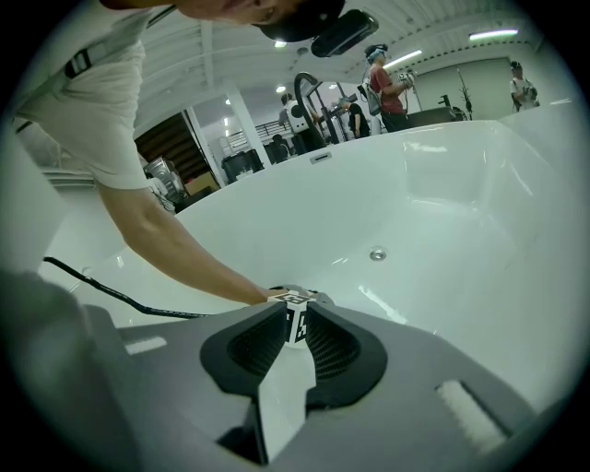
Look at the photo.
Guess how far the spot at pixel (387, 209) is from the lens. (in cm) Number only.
66.3
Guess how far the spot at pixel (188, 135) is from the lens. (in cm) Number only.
229.4
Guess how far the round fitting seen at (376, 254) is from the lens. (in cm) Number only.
51.5
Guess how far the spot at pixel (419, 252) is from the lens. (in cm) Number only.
42.2
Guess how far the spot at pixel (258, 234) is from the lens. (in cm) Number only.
46.3
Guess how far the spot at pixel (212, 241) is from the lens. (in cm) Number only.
41.4
